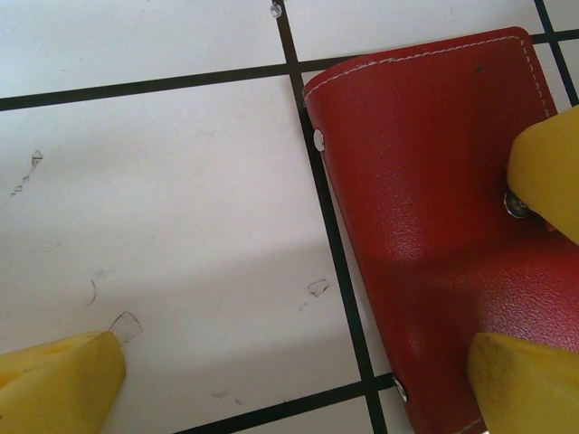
How far away does the spot at pixel <86, 35> sit from the point where this was shot? [millimeters] Digits only. -> 108
Say the depth of the card holder at <425, 227>. [millimeters] Digits only. -> 98
Give me the direct distance from the spot at pixel <533, 386> to the card holder at <425, 227>. [millimeters] Digits only. -> 43
What's the distance from my viewpoint to the spot at pixel <297, 270>? [millimeters] Digits only. -> 104
How far back from the lens is the spot at pixel <472, 123>? [millimeters] Digits only. -> 105
